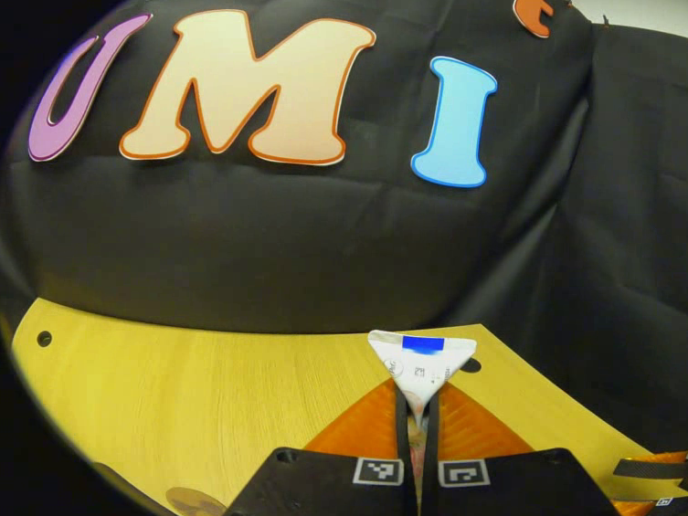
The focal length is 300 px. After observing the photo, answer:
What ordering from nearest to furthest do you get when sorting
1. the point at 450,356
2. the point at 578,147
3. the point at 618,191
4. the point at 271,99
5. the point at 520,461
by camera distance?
1. the point at 520,461
2. the point at 450,356
3. the point at 271,99
4. the point at 618,191
5. the point at 578,147

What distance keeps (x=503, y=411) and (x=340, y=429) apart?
0.426 meters

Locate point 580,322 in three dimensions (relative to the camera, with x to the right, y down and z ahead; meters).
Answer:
(0.567, 0.191, 0.528)

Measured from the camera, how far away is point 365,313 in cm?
53.4

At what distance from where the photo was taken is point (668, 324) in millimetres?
326

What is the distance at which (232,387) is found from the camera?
0.365 metres

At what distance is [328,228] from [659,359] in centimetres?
80.2

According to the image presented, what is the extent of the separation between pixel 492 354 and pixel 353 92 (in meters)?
0.605

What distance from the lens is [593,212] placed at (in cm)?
50.1

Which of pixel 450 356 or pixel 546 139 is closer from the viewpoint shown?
pixel 450 356

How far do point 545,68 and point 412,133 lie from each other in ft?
1.333

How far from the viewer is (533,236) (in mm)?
575

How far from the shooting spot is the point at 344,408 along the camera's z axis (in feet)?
1.165

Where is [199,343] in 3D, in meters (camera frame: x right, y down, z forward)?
(-0.258, 0.160, 0.441)

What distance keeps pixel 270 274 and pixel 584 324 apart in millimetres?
712

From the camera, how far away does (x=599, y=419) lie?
0.964 ft

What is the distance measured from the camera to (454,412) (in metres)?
0.095

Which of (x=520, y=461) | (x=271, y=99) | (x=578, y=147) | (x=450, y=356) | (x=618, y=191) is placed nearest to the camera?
(x=520, y=461)

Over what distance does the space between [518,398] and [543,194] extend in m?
0.499

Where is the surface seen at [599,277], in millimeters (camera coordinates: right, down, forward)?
(580, 54, 483)

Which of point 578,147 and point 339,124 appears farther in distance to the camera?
point 578,147

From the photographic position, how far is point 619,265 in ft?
1.437

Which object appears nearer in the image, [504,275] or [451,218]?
[451,218]
